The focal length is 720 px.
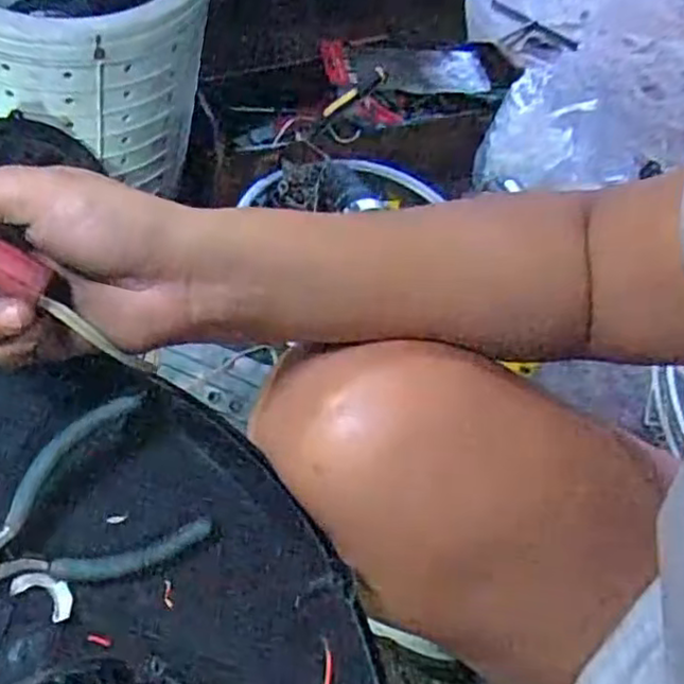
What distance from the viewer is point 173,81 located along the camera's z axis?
671 millimetres

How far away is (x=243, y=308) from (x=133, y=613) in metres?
0.142

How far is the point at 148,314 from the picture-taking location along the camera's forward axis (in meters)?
0.266

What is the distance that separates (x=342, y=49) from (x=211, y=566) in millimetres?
827

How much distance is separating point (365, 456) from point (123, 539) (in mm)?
113

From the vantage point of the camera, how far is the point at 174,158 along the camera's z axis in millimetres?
781

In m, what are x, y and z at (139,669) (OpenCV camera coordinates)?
(-0.089, 0.139, 0.300)

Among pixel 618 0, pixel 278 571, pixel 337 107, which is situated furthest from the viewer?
pixel 618 0

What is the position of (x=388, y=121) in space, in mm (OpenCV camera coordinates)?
(50, -293, 968)

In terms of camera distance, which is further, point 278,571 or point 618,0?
point 618,0

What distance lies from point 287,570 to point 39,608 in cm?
10.9

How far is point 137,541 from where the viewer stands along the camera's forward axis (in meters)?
0.313

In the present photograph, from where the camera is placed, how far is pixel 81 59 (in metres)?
0.578

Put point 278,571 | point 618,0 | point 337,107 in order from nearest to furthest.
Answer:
point 278,571, point 337,107, point 618,0

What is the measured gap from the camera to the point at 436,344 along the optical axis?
1.147ft

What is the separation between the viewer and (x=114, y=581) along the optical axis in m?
0.302

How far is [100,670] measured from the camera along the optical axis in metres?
0.293

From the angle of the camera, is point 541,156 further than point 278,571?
Yes

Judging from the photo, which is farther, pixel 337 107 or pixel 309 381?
pixel 337 107

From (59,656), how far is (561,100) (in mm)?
882

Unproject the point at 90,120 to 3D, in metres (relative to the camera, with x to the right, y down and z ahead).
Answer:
(-0.241, -0.211, 0.636)

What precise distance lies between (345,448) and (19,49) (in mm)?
463

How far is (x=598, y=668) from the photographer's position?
1.261 feet
